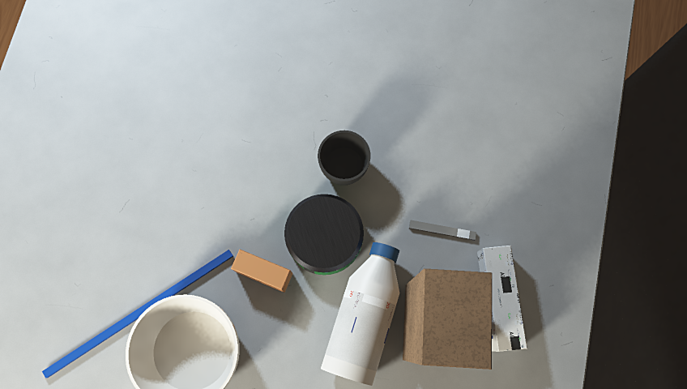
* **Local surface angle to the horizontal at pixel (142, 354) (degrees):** 70
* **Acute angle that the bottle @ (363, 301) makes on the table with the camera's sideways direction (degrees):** 72
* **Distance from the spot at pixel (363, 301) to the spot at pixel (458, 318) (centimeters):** 13
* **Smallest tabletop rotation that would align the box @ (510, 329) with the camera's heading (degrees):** 6
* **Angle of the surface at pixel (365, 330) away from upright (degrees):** 81
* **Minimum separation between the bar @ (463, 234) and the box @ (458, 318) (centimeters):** 6
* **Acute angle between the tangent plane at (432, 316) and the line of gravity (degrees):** 90
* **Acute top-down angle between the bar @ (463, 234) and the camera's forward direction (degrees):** 80
